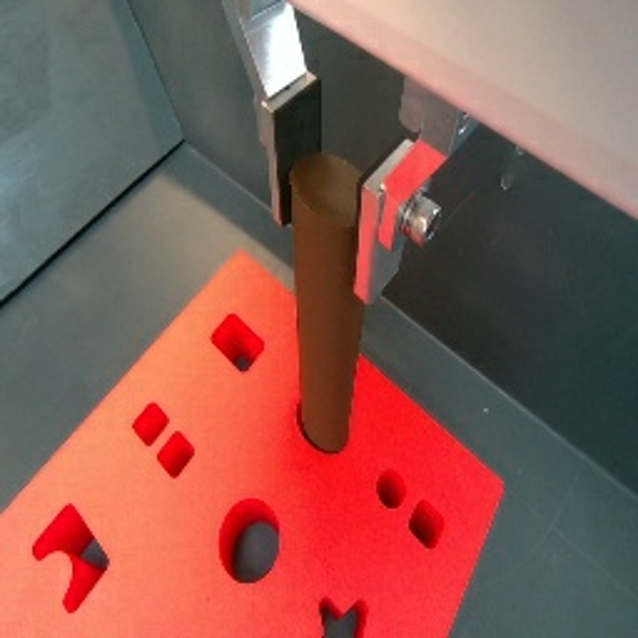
<question>Is it the spot at pixel [277, 407] or the spot at pixel [173, 95] that's closer to the camera?</question>
<answer>spot at pixel [277, 407]</answer>
<question>Is it the spot at pixel [223, 267] or the spot at pixel [123, 153] that's closer to the camera?</question>
<answer>spot at pixel [223, 267]</answer>
<question>Is it the spot at pixel [337, 43] or the spot at pixel [609, 210] that's closer to the camera?</question>
<answer>spot at pixel [609, 210]</answer>
<question>Estimate the real-world distance between the spot at pixel [609, 210] and the spot at pixel [223, 267]. Report lengths in inches. Number only.</question>
<answer>10.2</answer>
<question>Need depth of the spot at pixel [444, 489] from the camera. Report lengths in inches. Number only.</question>
<answer>9.4</answer>
<question>If you measured straight from the spot at pixel [123, 153] to the spot at pixel [444, 489] with a ruler, what would you get? Report lengths in inches. Number only.</question>
<answer>15.1</answer>
